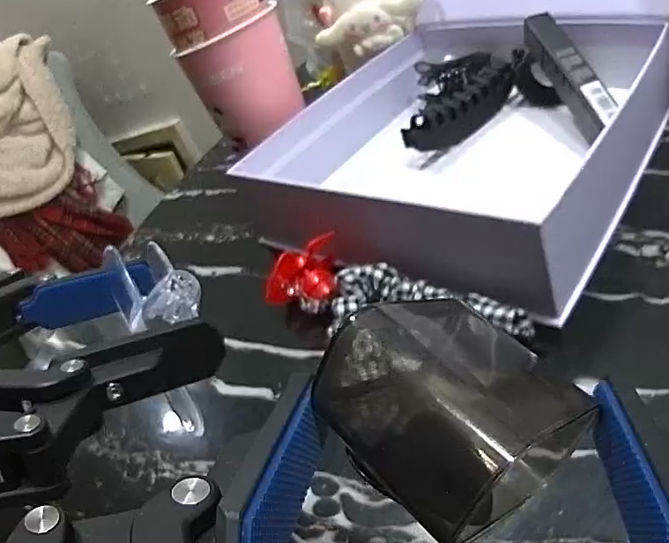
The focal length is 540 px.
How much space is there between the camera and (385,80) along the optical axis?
42.0 cm

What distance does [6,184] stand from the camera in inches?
33.44

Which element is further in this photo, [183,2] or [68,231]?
[68,231]

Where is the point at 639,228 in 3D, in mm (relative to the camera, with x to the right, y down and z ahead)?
(153, -21, 243)

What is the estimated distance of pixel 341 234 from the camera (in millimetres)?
295

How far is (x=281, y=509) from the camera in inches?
3.53

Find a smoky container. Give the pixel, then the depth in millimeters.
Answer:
(448, 422), 86 millimeters

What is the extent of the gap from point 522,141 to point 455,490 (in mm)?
300

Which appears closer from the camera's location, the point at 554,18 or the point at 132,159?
the point at 554,18

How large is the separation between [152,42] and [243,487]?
1.05 meters

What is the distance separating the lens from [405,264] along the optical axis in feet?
0.90

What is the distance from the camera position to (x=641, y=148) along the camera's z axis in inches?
10.47

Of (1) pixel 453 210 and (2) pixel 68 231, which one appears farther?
(2) pixel 68 231

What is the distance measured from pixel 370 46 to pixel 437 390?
0.40 m

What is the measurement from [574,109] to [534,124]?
5.0 cm

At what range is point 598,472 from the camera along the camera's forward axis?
16.8cm

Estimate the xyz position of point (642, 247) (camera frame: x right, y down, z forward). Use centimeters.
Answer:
(14.9, -1.1, 23.4)

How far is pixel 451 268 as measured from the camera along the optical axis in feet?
0.81
